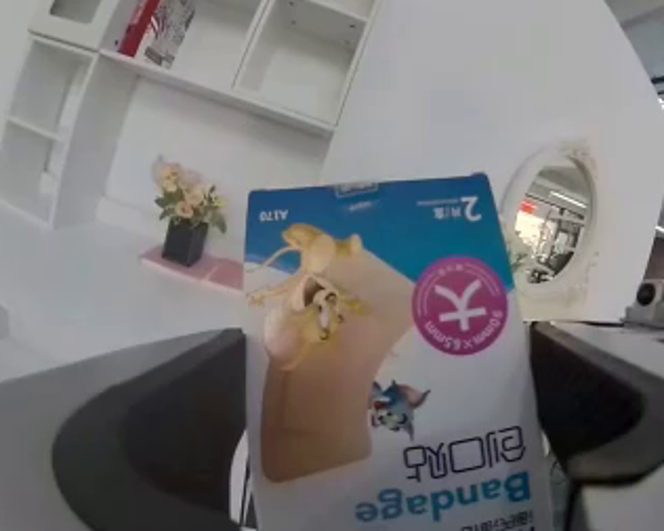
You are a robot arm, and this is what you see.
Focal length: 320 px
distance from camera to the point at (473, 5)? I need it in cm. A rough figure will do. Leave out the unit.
86

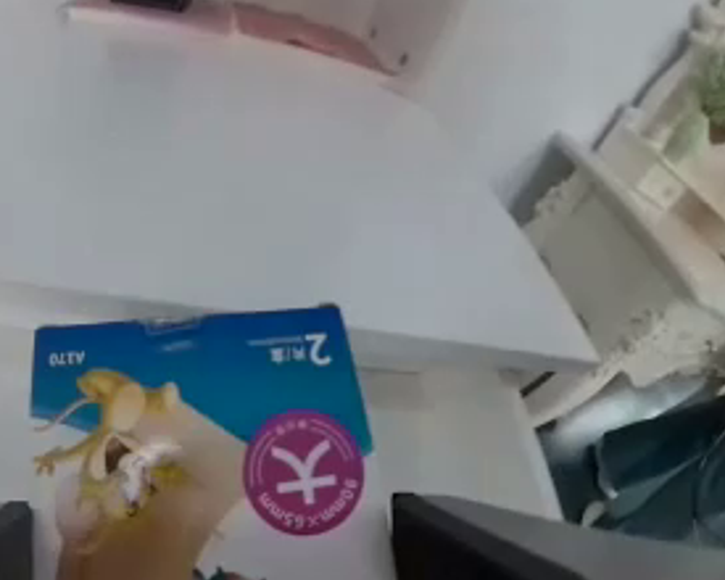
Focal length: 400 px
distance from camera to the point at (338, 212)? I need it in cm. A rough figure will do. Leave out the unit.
25

